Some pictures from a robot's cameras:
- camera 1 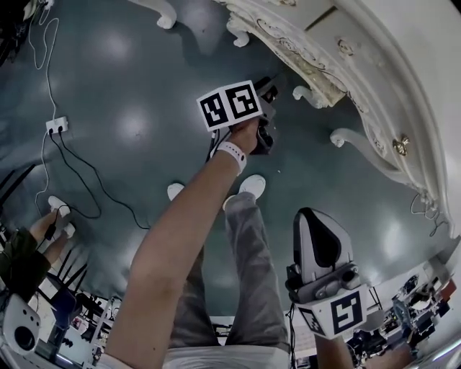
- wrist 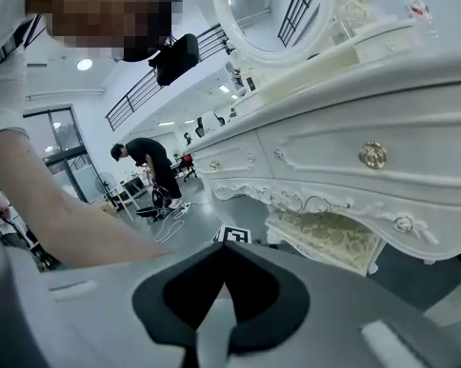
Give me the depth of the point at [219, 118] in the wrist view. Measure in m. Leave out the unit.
2.24
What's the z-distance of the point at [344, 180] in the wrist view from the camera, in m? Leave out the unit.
0.18
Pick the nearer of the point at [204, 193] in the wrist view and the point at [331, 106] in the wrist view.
point at [331, 106] in the wrist view
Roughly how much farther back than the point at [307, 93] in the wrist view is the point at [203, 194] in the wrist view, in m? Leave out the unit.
2.21
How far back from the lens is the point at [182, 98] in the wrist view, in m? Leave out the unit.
3.95
